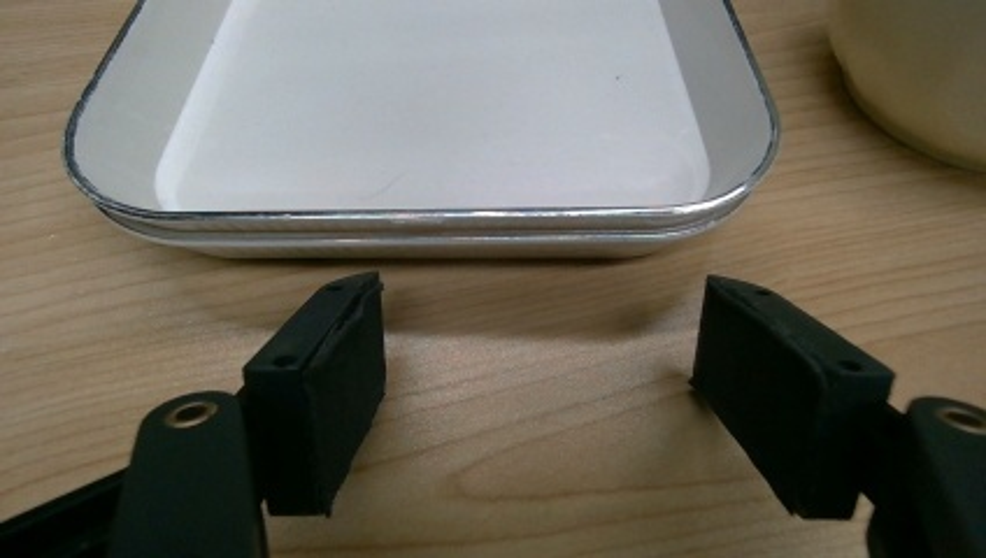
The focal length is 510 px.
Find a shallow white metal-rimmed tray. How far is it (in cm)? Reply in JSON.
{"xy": [347, 129], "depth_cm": 13.6}
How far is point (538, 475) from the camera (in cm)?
9.6
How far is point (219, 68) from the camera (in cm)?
14.7
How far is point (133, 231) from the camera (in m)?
0.099
